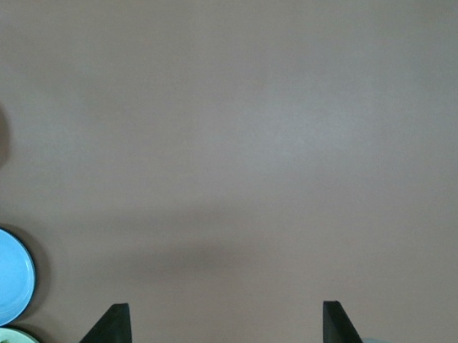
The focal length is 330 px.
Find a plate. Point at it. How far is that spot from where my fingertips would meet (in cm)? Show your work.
Where the fingertips would meet: at (228, 306), depth ≈ 16.4 cm
Plate: at (6, 272), depth ≈ 62.5 cm
Forward = object depth - fingertip depth = 62.5 - 16.4 = 46.1 cm
Right of the fingertips ≈ -45.8 cm
Down from the fingertips ≈ 10.5 cm
Distance = √(forward² + right² + down²) = √(46.1² + (-45.8)² + 10.5²) = 65.8 cm
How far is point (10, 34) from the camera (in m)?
0.60
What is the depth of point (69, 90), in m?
0.60
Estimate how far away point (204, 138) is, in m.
0.61
